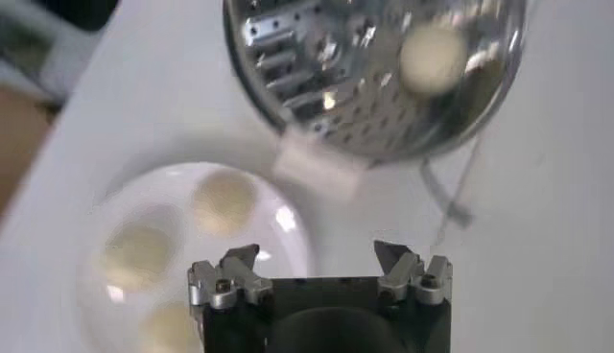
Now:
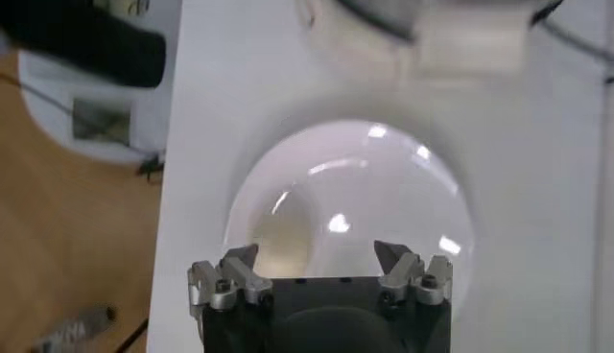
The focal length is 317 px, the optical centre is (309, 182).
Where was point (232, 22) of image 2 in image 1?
[169, 35]
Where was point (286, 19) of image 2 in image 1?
[221, 54]
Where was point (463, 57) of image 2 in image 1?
[311, 177]
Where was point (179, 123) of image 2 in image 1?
[79, 107]
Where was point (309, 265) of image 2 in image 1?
[159, 279]
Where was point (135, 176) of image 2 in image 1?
[34, 106]
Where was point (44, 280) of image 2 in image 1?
out of view
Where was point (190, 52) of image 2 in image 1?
[116, 45]
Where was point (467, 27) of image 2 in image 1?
[319, 158]
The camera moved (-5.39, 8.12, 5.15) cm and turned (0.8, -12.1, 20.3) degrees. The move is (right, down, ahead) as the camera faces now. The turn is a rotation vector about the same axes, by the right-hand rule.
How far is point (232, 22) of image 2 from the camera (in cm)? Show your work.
Same point in image 1: (169, 35)
Lens distortion: small
With the camera's turn undone = (169, 35) rotated by (-0.8, 12.1, -20.3) degrees = (206, 93)
Shift in y = 93 - 22 = 71 px
Pixels from centre = 93 - 182 = -89 px
Depth = (focal length * move down - pixels from centre * move ahead) / shift = (317 * 8.12 - (-89) * 5.15) / 71 = (2574.04 - (-458.35)) / 71 = 3032.39 / 71 = 42.7 cm
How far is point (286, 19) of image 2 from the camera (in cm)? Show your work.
Same point in image 1: (221, 54)
Lens distortion: small
With the camera's turn undone = (221, 54) rotated by (-0.8, 12.1, -20.3) degrees = (253, 90)
Shift in y = 90 - 19 = 71 px
Pixels from centre = 90 - 182 = -92 px
Depth = (focal length * move down - pixels from centre * move ahead) / shift = (317 * 8.12 - (-92) * 5.15) / 71 = (2574.04 - (-473.8)) / 71 = 3047.84 / 71 = 42.9 cm
